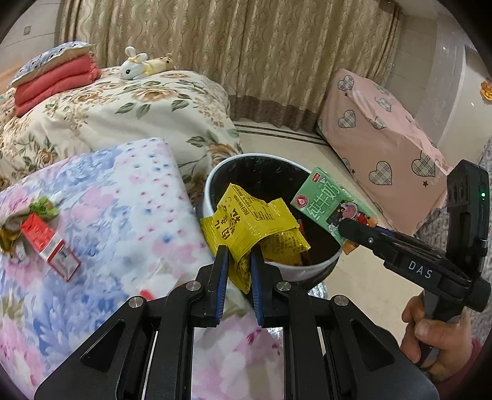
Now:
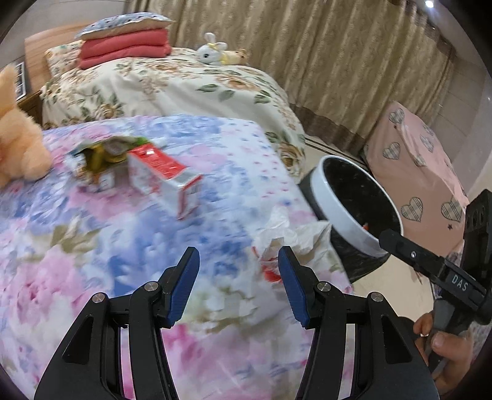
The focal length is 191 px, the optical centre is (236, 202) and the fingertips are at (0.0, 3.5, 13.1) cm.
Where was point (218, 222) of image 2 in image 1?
[96, 278]
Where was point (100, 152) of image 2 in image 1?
[3, 234]
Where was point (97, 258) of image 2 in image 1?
[27, 321]
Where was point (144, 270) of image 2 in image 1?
[52, 330]
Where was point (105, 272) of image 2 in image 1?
[33, 332]
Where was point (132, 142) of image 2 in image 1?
[27, 212]
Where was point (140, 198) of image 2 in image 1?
[43, 264]
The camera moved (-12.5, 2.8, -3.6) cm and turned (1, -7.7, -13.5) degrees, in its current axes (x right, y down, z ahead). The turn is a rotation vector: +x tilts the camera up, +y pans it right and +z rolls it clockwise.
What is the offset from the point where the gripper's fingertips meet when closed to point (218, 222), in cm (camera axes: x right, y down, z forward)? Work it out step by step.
In image 1: (96, 278)
Lens distortion: too large to triangulate
Depth ≈ 20.5 cm
Right of the camera = (x - centre x) · depth / focal length = (218 - 236) · 20.5 / 191 = -1.9 cm
Down from the camera = (y - centre y) · depth / focal length = (222 - 202) · 20.5 / 191 = 2.1 cm
From the fingertips = (right, down, depth) - fingertips = (-1.9, 2.1, 20.5) - (0.0, 3.5, 13.1) = (-1.9, -1.4, 7.4) cm
Between the fingers? no
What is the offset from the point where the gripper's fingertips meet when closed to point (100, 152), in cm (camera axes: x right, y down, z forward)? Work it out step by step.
In image 1: (3, 234)
Lens distortion: too large to triangulate
Depth ≈ 15.5 cm
Right of the camera ≈ -14.2 cm
Down from the camera ≈ -5.1 cm
From the fingertips = (right, down, depth) - fingertips = (-14.2, -5.1, 15.5) - (0.0, 3.5, 13.1) = (-14.2, -8.6, 2.4) cm
Between the fingers? no
